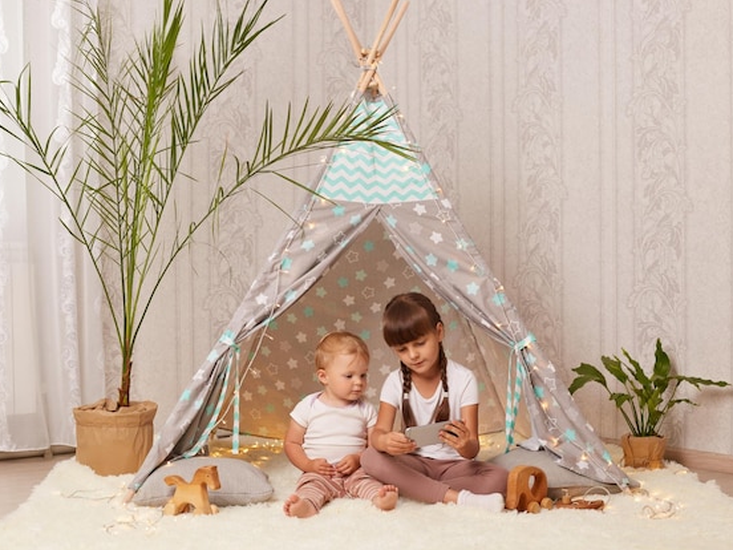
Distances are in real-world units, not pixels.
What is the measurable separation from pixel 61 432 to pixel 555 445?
1887 mm

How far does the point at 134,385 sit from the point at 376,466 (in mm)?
1534

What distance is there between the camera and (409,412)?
117 inches

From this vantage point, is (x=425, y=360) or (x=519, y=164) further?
(x=519, y=164)

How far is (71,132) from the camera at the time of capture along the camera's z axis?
3718 millimetres

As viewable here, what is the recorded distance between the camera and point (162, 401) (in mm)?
4064

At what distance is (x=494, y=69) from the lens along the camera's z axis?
4.11m

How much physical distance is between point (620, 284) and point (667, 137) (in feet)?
1.90

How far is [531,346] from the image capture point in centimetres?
293

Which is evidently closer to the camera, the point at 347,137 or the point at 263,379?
the point at 347,137

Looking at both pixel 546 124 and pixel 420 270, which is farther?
pixel 546 124

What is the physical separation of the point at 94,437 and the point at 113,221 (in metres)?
0.88

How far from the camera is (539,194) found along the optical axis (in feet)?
13.0

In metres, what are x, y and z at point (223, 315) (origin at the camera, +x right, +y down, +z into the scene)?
(-0.61, 0.17, 4.18)

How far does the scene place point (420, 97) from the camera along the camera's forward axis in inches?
172

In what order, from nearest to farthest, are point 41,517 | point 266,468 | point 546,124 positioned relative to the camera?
point 41,517 < point 266,468 < point 546,124

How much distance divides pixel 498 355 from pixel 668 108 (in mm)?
1141

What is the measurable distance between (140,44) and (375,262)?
1.33m

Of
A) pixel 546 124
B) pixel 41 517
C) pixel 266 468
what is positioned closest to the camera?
pixel 41 517

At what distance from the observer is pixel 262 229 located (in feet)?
14.0

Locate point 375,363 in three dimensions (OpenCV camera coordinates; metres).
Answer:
(0.03, 0.34, 3.72)

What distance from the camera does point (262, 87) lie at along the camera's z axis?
4283 millimetres

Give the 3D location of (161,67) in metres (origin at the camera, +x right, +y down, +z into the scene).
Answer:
(-0.67, -0.67, 3.17)
